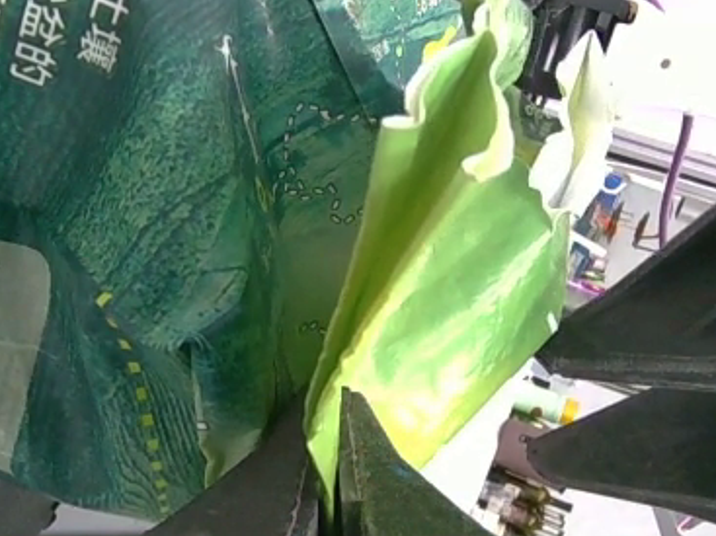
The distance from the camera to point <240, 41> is 5 inches.
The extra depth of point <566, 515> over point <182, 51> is 98 inches.
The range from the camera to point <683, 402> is 10 inches.
